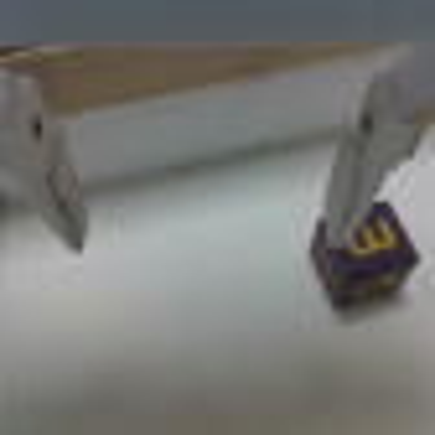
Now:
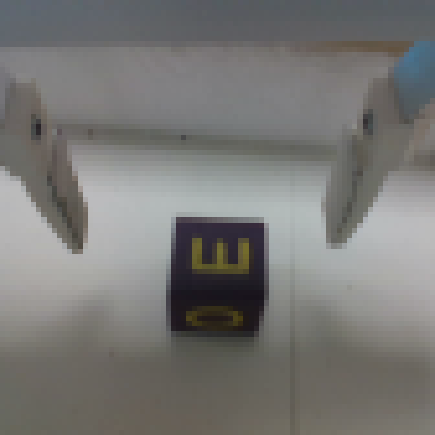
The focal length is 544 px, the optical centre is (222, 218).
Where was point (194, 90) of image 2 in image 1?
[274, 110]
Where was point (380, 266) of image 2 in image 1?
out of view
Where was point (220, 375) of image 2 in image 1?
[386, 328]
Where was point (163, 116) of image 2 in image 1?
[245, 137]
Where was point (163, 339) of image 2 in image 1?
[330, 316]
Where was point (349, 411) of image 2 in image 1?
out of view
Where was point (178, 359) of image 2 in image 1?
[350, 327]
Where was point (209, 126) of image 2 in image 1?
[283, 134]
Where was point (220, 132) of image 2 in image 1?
[291, 136]
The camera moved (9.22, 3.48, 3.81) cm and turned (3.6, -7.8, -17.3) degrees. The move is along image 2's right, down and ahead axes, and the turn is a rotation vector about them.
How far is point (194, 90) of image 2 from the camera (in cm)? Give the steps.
In image 1: (274, 110)
Lens distortion: small
With the camera's turn undone = (274, 110) rotated by (-3.6, 7.8, 17.3) degrees = (374, 174)
Shift in x = 374 − 194 = 180 px
Pixels from centre = 374 − 222 = 152 px
Depth = (focal length × move right − pixels from centre × move ahead) / shift = (544 × 9.22 − 152 × 3.81) / 180 = (5015.68 − 579.12) / 180 = 4436.56 / 180 = 24.6 cm
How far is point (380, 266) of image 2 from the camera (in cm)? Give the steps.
In image 1: out of view, so can't triangulate
Estimated depth ≈ 24.0 cm
